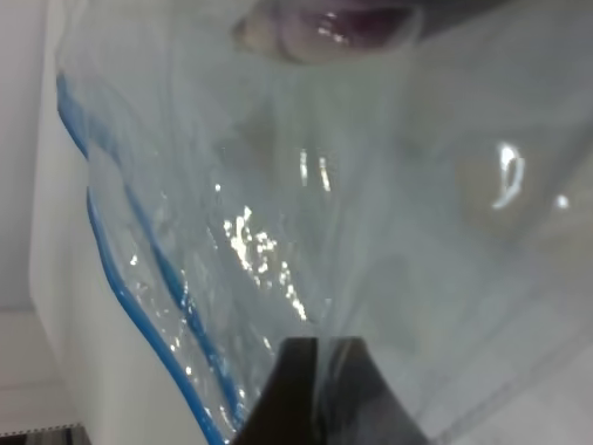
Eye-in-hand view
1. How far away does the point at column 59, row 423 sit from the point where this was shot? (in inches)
roughly 56.3 in
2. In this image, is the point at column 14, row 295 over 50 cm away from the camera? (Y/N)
Y
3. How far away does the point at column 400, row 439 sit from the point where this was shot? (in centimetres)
roughly 8.6 cm
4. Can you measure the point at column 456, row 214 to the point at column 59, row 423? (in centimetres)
roughly 139.0 cm
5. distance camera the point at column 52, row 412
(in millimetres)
roughly 1418 mm
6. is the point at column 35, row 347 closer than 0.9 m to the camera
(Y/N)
N
